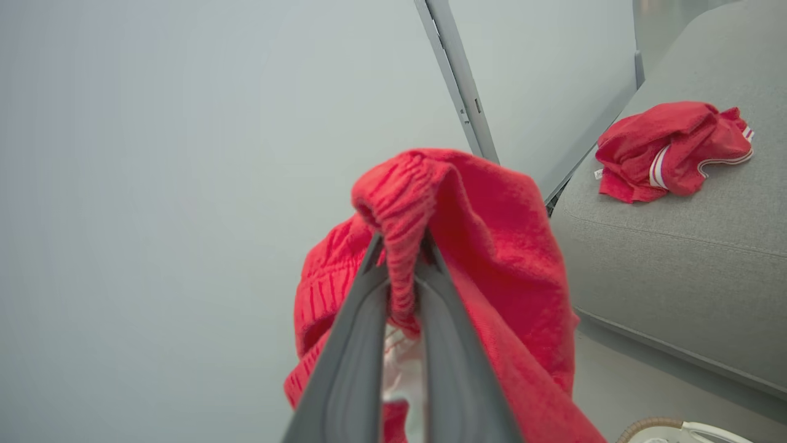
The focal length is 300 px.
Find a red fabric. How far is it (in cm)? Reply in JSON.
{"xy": [703, 134], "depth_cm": 36.8}
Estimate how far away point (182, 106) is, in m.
0.378
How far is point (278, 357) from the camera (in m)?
0.555
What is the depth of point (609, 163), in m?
0.482
